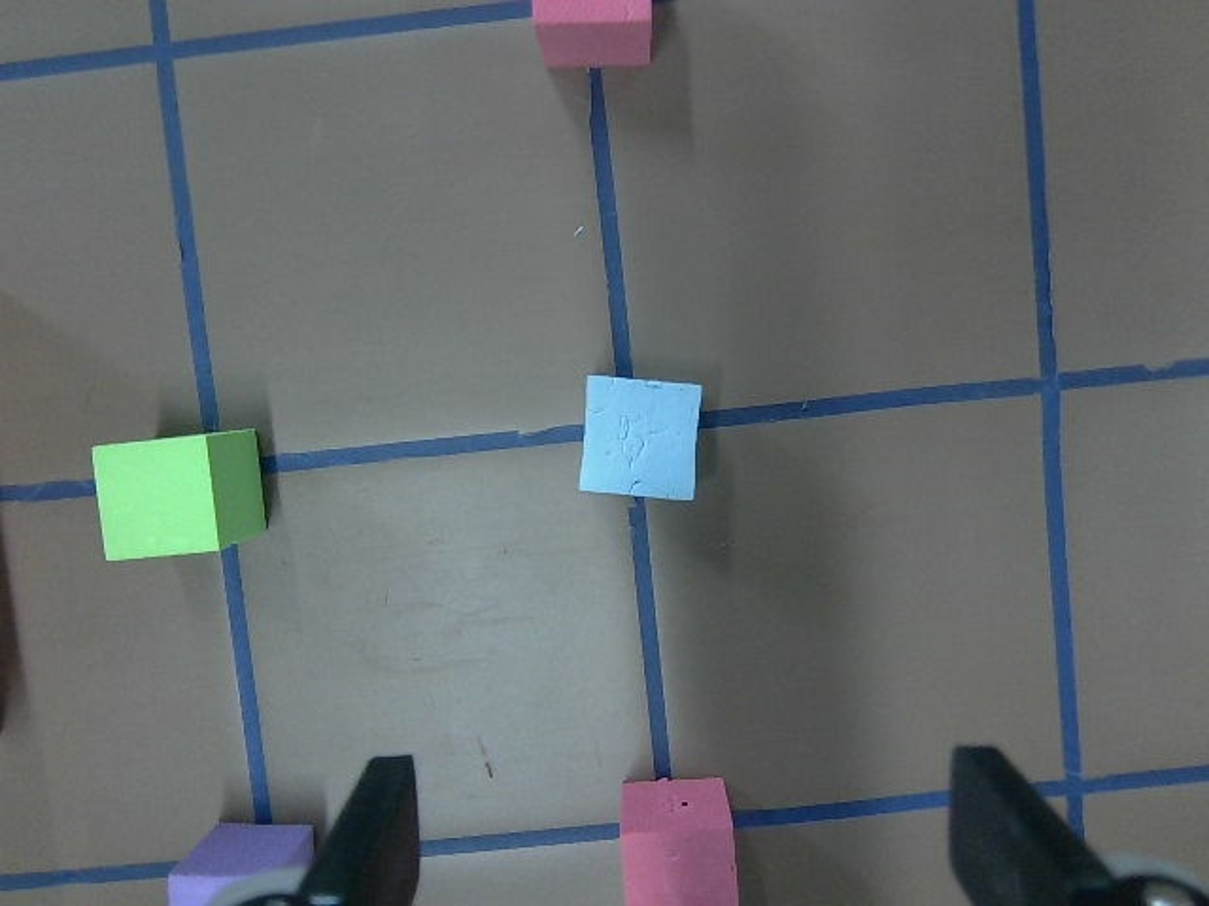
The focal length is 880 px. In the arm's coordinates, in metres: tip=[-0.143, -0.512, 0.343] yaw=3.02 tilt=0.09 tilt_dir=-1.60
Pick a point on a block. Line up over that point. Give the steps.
Block: at (174, 495)
Where the gripper would land: (642, 541)
Offset right in the image ≈ -0.239 m
Offset up in the image ≈ 0.035 m
Image right, in the arm's axes = (cos(yaw), sin(yaw)) = (cos(3.02), sin(3.02)) = (-0.993, 0.121)
Image up, in the arm's axes = (-sin(yaw), cos(yaw)) = (-0.121, -0.993)
Move = offset right × image right + offset up × image up = -0.239 × (-0.993, 0.121) + 0.035 × (-0.121, -0.993) = (0.233, -0.064) m
New position = tip + move = (-0.143, -0.512) + (0.233, -0.064) = (0.090, -0.576) m
Length of the move = √(0.233² + (-0.064)²) = 0.242 m
Already lined up (within 0.02 m)? 0.242 ≥ 0.02, so no
